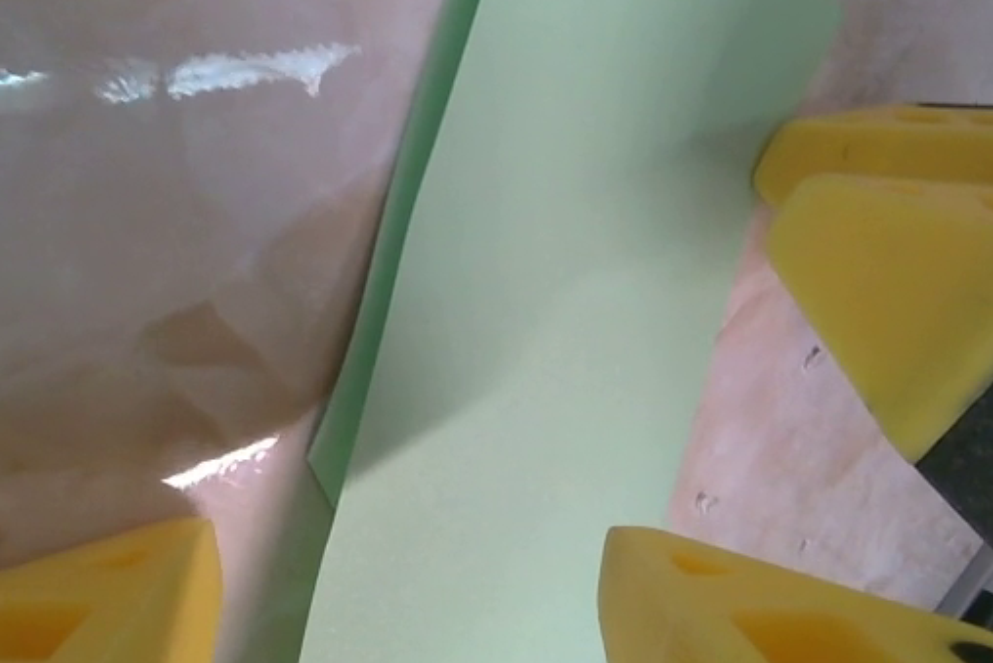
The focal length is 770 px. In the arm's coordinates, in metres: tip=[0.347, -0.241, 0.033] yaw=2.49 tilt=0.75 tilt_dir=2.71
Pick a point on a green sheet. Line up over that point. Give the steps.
Green sheet: pixel (655, 22)
Spot straight below the gripper: (325, 496)
Error right in the picture ~ 0.066 m
Error up in the picture ~ 0.064 m
Picture right, in the arm's axes = (cos(yaw), sin(yaw)) = (cos(2.49), sin(2.49)) = (-0.795, 0.606)
Picture up, in the arm's axes = (-sin(yaw), cos(yaw)) = (-0.606, -0.795)
Move = error right * picture right + error up * picture up = 0.066 * (-0.795, 0.606) + 0.064 * (-0.606, -0.795) = (-0.091, -0.011) m
Goal = tip + move = (0.347, -0.241) + (-0.091, -0.011) = (0.256, -0.252) m
Distance to move = sqrt((-0.091)**2 + (-0.011)**2) = 0.092 m
Lined up already (within 0.02 m)? 0.092 >= 0.02, so no
